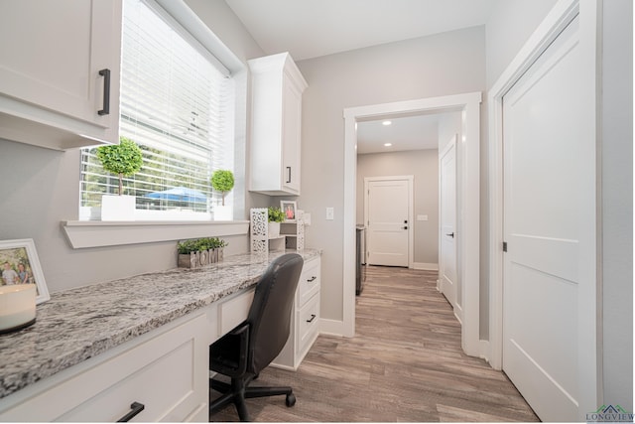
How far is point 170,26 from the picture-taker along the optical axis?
1524 mm

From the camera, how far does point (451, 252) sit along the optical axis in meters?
3.13

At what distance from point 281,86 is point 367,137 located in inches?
120

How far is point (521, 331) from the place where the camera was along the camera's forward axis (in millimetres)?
1548

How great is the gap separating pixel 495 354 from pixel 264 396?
164cm

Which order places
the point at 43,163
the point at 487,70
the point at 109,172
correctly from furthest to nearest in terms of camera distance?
the point at 487,70 → the point at 109,172 → the point at 43,163

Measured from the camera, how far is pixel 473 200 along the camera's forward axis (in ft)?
6.45

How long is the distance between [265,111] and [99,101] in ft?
4.59

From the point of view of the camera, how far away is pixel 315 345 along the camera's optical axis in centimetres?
211

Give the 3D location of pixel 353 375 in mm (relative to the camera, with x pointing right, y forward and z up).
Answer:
(247, 1688, -1115)

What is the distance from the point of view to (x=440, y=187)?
4.04 metres

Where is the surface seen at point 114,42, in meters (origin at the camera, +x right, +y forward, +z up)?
(-0.71, 0.87, 0.60)

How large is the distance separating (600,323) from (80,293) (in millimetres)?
1854

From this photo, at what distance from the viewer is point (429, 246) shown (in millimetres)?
5469

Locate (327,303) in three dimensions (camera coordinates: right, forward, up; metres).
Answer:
(0.10, 2.35, -0.86)

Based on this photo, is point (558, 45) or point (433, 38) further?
point (433, 38)

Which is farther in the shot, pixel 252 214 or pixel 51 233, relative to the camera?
pixel 252 214

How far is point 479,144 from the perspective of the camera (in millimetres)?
1971

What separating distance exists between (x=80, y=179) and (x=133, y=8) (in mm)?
1002

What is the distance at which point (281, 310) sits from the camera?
1.25m

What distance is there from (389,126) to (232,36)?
297 cm

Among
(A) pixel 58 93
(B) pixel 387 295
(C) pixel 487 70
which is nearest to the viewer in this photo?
(A) pixel 58 93

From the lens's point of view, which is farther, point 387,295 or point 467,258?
point 387,295
